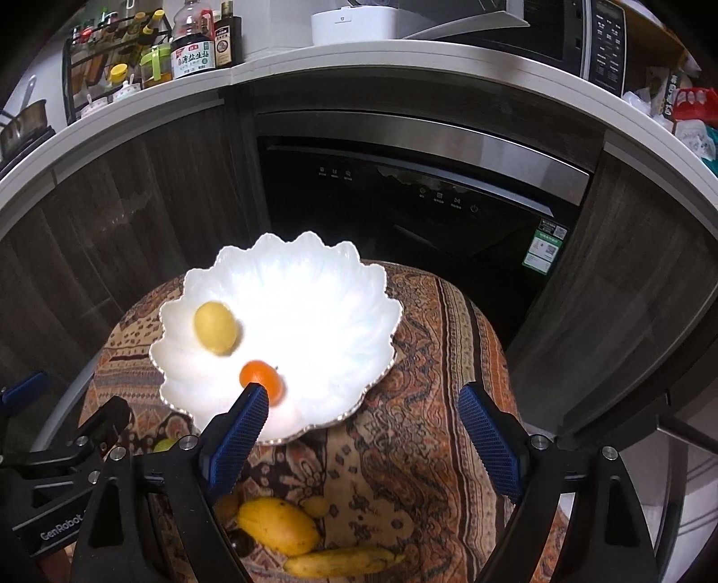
Question: In this image, is the mango seen at (x=276, y=525) over 10 cm away from the camera?
Answer: yes

Question: Nearer to camera: the white scalloped bowl seen at (x=323, y=314), or the yellow lemon seen at (x=215, y=327)? Answer in a sentence.
Answer: Out of the white scalloped bowl seen at (x=323, y=314) and the yellow lemon seen at (x=215, y=327), closest to the camera is the yellow lemon.

Question: How far does the spot at (x=457, y=137) lie from the point of view of this shot? Answer in a sentence.
Answer: The scene depth at the spot at (x=457, y=137) is 30.0 cm.

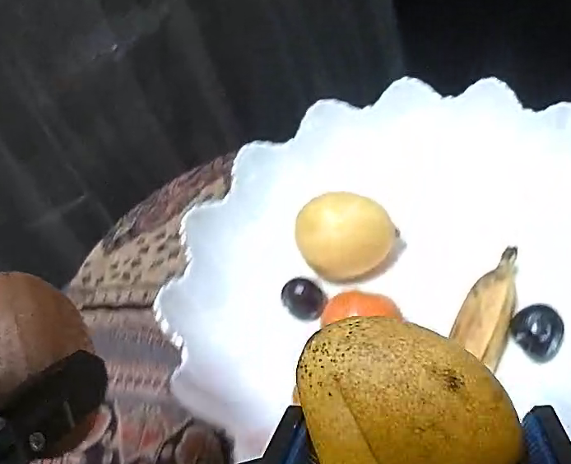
Question: In this image, is the yellow mango seen at (x=412, y=442) over 5 cm away from the camera?
Answer: yes

Question: Nearer to camera: the small banana seen at (x=486, y=314), or the spot at (x=225, y=16)? Answer in a sentence.
Answer: Out of the small banana seen at (x=486, y=314) and the spot at (x=225, y=16), closest to the camera is the small banana seen at (x=486, y=314).

Question: How far does the spot at (x=218, y=411) lie from the point of view of this shot? Answer in a sentence.
Answer: The scene depth at the spot at (x=218, y=411) is 24.1 cm.

